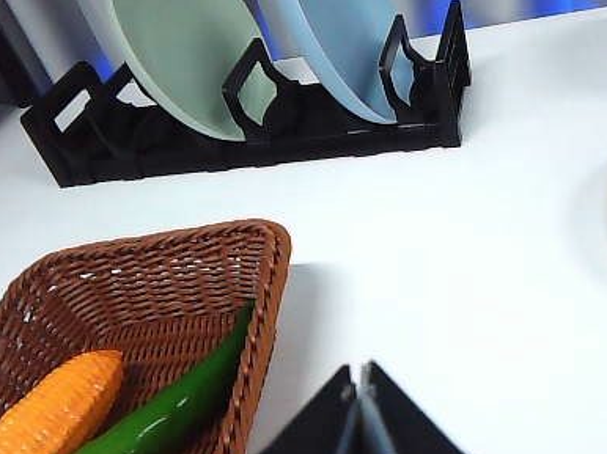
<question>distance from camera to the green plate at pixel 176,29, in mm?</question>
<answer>666 millimeters</answer>
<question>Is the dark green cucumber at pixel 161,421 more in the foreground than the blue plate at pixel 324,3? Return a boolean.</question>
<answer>True</answer>
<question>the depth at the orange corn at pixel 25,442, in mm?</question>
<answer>381 millimeters</answer>
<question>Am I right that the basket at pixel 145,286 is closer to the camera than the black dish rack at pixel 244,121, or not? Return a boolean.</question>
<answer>True</answer>
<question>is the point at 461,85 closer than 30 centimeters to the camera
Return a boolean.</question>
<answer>False</answer>
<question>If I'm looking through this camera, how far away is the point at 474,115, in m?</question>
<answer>0.627 meters</answer>
